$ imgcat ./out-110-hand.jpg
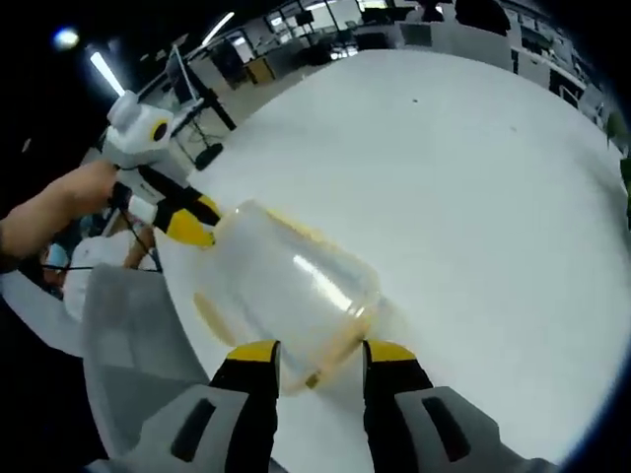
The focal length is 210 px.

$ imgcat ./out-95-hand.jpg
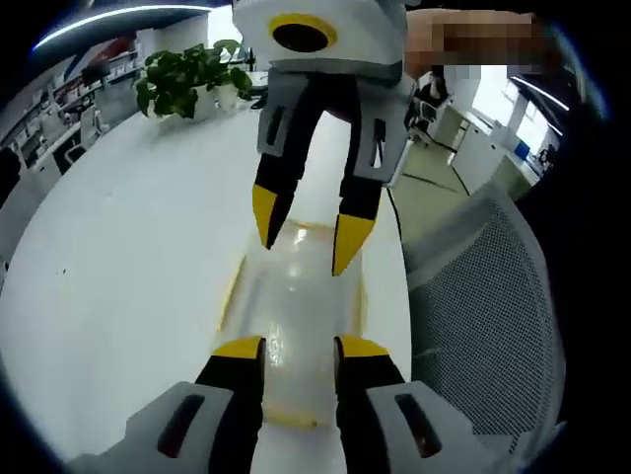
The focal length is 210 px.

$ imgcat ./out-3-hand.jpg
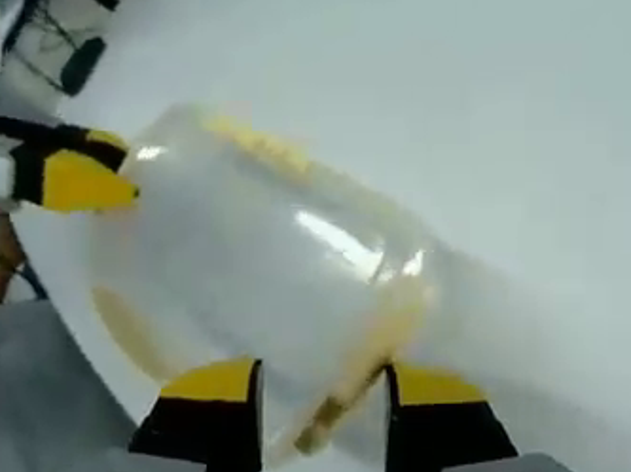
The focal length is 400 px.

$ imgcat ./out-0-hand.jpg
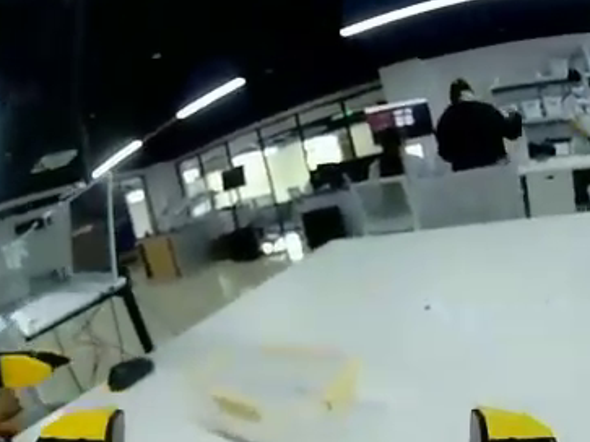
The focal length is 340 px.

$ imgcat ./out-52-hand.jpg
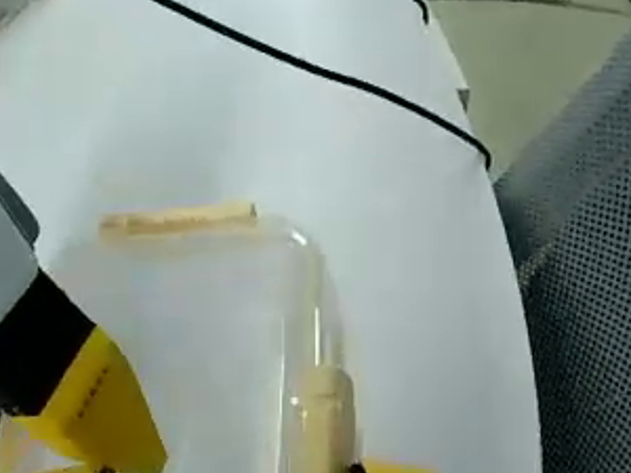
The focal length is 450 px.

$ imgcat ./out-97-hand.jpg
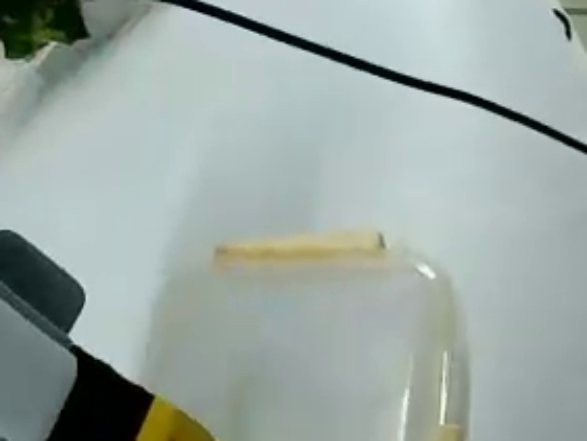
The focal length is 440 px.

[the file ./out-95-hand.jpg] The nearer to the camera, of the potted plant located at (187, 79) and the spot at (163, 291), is the spot at (163, 291).
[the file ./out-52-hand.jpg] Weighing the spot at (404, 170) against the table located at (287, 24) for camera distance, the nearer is the spot at (404, 170).
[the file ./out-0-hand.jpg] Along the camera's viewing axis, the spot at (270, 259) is 4577 mm out.
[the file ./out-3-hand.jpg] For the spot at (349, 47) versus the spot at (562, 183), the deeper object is the spot at (349, 47).
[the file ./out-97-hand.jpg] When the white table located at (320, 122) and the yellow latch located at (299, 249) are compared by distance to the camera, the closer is the yellow latch.
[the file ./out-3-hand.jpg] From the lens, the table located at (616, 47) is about 160 mm away.
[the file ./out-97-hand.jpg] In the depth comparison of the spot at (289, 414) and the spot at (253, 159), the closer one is the spot at (289, 414).
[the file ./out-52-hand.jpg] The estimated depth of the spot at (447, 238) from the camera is 226 mm.
